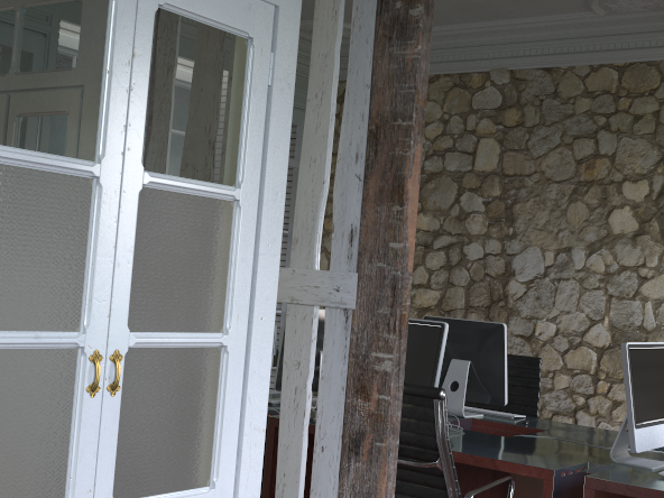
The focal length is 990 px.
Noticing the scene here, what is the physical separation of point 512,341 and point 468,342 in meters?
1.21

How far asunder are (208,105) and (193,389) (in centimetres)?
81

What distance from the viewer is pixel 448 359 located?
504 centimetres

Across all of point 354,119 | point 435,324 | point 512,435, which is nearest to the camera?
point 354,119

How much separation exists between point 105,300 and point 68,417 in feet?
1.01

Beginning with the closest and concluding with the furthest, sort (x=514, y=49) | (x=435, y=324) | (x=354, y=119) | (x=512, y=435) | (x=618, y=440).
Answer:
(x=354, y=119), (x=618, y=440), (x=435, y=324), (x=512, y=435), (x=514, y=49)

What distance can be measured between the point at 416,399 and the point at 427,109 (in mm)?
3458

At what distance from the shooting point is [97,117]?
2.58 metres

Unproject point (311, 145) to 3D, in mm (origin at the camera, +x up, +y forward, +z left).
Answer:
(356, 3432, 69)

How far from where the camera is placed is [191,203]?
9.32 ft

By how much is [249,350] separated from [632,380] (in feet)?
5.12

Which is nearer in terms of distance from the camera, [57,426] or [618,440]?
[57,426]

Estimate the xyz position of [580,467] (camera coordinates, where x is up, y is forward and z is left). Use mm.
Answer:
(-844, 3768, -960)

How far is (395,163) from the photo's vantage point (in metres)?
3.19

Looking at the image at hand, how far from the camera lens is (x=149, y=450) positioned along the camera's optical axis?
109 inches

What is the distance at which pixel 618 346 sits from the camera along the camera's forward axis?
564cm

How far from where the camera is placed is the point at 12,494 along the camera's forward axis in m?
2.44

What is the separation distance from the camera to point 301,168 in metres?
3.45

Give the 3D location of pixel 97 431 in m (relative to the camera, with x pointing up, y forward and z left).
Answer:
(-0.47, 2.61, 0.60)

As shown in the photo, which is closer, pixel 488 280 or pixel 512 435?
pixel 512 435

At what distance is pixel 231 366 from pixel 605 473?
1.52 m

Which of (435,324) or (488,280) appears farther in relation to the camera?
(488,280)

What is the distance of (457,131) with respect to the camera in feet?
21.2
